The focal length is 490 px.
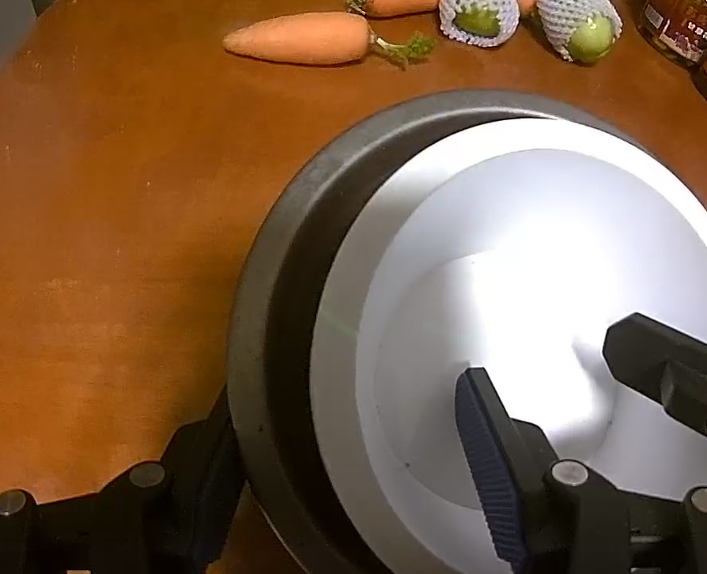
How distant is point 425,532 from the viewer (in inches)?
3.45

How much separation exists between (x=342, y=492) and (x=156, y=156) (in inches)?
8.18

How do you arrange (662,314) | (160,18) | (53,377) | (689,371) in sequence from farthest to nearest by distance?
(160,18)
(53,377)
(662,314)
(689,371)

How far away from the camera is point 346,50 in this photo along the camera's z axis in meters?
0.264

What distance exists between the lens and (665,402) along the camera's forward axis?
95 mm

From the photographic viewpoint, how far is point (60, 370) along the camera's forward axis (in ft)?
0.566

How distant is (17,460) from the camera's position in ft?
0.496

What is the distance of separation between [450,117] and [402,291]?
0.155 feet

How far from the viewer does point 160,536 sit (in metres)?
0.069

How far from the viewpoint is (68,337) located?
0.589ft

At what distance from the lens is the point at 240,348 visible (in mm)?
98

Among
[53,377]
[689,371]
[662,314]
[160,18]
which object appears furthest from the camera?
[160,18]

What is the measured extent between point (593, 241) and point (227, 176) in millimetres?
172

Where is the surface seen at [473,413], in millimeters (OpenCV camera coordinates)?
(27, 29, 106)

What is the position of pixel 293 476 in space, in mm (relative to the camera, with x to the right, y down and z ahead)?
(-12, 39, 93)

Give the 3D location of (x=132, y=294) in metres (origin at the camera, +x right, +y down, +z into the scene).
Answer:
(-0.095, 0.004, 0.193)

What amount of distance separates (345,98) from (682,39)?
34.3 cm

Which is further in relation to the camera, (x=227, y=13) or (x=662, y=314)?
(x=227, y=13)

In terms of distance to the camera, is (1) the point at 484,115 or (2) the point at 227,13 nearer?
(1) the point at 484,115

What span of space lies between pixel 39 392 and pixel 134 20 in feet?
0.897

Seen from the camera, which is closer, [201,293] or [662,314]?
[662,314]

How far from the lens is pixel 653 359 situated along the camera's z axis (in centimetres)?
10.1

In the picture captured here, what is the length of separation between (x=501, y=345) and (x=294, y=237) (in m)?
0.068
